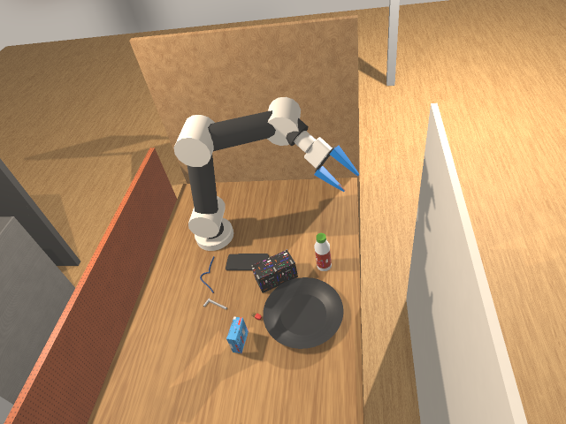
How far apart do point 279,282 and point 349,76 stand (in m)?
0.709

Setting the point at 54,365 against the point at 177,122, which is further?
the point at 177,122

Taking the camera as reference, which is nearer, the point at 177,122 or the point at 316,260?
the point at 316,260

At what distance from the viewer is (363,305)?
7.232ft

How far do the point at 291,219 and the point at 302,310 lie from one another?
15.01 inches

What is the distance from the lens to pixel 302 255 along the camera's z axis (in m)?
1.385

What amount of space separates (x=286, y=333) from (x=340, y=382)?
0.201 m

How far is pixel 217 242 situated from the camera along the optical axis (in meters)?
1.433

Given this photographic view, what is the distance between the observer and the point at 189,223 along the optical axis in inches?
54.08

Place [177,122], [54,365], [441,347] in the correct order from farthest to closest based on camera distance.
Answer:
[177,122] > [441,347] > [54,365]

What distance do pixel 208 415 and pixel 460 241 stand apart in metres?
0.771

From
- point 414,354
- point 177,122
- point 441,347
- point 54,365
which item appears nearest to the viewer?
point 54,365

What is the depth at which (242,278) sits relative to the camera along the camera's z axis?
4.439 feet

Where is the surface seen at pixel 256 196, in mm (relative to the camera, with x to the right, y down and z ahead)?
(-101, -60, 1621)

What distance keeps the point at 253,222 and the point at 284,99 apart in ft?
1.541

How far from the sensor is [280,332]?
46.73 inches

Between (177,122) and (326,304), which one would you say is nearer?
(326,304)

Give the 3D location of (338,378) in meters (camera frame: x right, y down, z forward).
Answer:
(0.144, 0.433, 1.085)

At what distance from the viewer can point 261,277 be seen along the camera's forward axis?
4.109ft

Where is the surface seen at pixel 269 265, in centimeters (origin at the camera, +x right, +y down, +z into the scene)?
(-4.2, 16.4, 128.1)

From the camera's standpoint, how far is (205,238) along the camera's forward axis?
4.773 ft

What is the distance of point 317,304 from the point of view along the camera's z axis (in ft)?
4.078

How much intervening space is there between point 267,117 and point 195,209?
38.7 cm
